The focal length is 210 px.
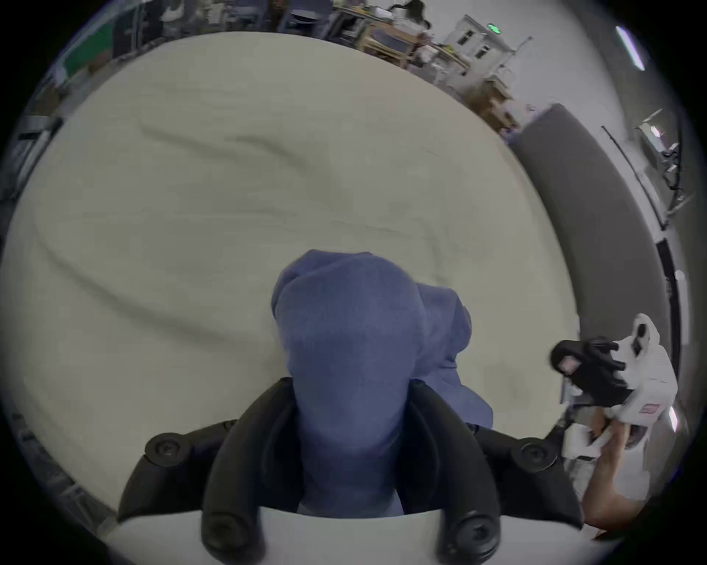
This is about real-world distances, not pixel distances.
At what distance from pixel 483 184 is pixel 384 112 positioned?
282 mm

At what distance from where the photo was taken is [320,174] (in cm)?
23.0

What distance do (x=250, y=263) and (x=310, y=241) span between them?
0.204ft

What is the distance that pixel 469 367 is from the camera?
0.227m

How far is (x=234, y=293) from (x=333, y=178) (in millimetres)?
175

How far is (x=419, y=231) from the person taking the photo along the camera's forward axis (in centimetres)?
26.1

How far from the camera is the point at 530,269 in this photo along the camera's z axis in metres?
0.378

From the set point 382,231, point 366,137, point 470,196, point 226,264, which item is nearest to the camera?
point 226,264

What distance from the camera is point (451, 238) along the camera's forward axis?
28.2cm

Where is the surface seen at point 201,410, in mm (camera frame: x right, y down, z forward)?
(-126, 105, 122)

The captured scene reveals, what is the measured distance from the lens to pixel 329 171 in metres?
0.236

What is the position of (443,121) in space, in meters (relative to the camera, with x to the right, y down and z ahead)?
(0.266, -0.482, 0.464)

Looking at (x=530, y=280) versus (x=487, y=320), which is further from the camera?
(x=530, y=280)

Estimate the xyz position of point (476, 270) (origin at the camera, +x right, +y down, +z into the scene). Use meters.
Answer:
(0.188, -0.021, 0.286)

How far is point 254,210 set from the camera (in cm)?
18.7

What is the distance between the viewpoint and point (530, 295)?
13.61 inches

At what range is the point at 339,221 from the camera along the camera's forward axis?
0.220 metres

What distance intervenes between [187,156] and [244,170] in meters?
0.087

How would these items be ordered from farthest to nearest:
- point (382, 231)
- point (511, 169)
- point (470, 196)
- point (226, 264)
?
1. point (511, 169)
2. point (470, 196)
3. point (382, 231)
4. point (226, 264)

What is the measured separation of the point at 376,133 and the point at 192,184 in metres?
0.300

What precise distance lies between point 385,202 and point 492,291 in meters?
0.217

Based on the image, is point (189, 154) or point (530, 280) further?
point (530, 280)

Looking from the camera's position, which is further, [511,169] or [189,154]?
[511,169]
